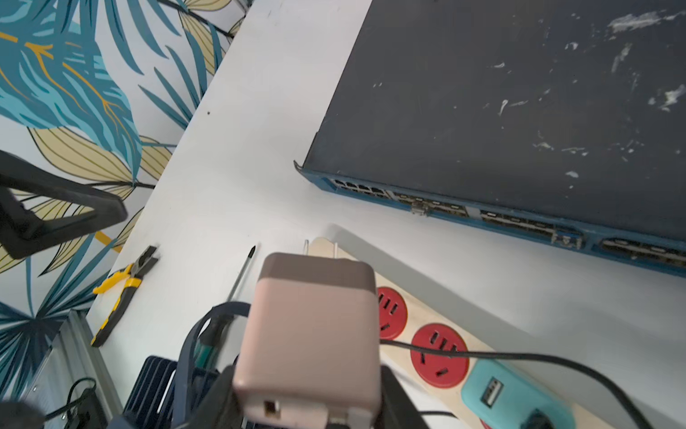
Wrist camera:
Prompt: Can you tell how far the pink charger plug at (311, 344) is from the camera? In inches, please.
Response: Roughly 3.4 inches from the viewpoint.

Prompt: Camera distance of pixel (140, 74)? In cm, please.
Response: Its depth is about 55.0 centimetres.

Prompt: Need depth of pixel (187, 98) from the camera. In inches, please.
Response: It's about 25.0 inches away.

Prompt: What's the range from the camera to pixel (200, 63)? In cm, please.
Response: 63.8 centimetres, roughly.

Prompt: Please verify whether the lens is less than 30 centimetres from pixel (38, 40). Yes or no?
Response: no

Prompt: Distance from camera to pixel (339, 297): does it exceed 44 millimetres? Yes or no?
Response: yes

